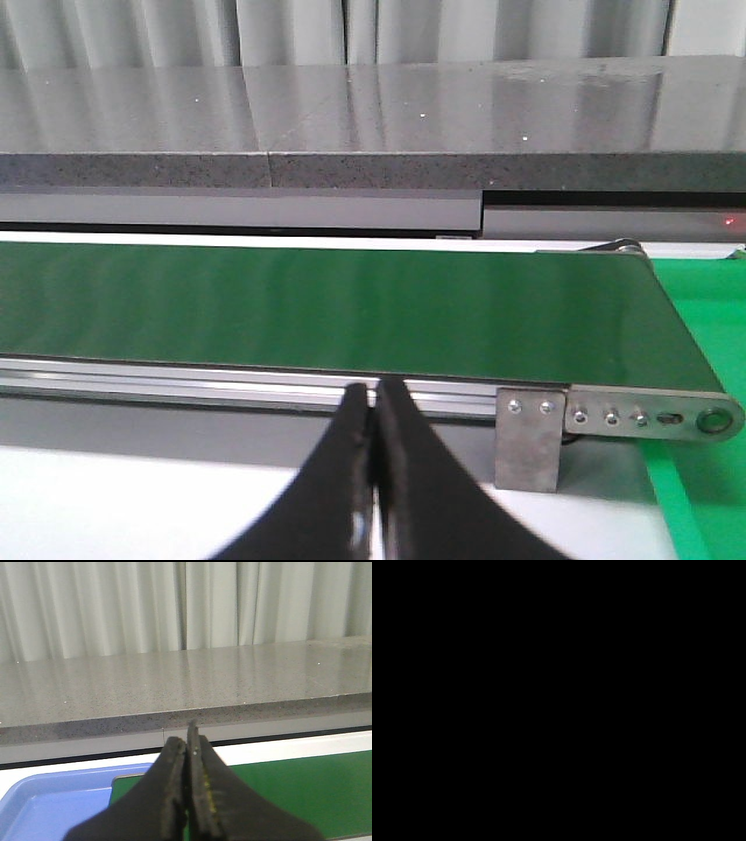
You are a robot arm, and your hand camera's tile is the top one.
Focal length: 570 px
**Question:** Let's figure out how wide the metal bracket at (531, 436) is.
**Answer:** ~33 millimeters

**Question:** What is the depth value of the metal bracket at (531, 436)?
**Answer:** ~300 millimeters

